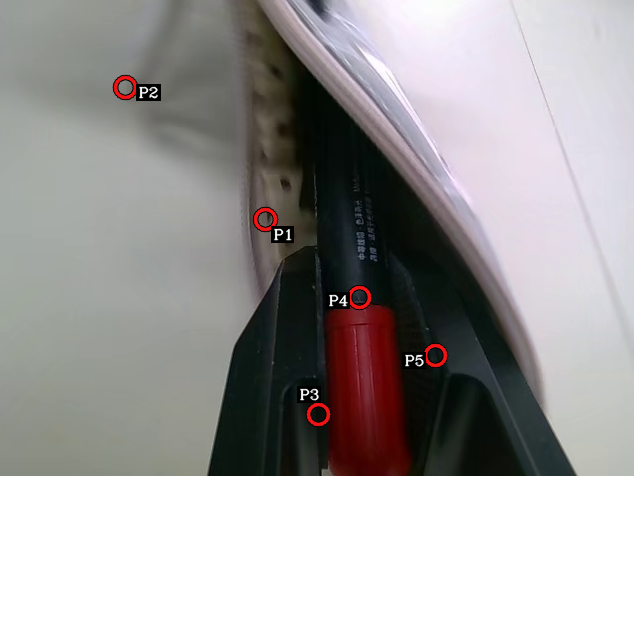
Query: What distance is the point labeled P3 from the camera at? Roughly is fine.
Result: As far as I can tell, the point labeled P3 is 2 inches from the camera.
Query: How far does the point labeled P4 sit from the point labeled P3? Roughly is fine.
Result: Straight-line distance, the point labeled P3 to the point labeled P4: 1 inch.
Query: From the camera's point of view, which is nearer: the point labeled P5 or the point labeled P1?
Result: Of the point labeled P5 and the point labeled P1, the one in front from the camera's view is the point labeled P5.
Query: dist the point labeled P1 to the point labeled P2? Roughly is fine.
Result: Between the point labeled P1 and the point labeled P2, the distance is 3 inches.
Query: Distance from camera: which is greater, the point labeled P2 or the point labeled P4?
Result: Between the point labeled P2 and the point labeled P4, the object deeper in the scene is the point labeled P2.
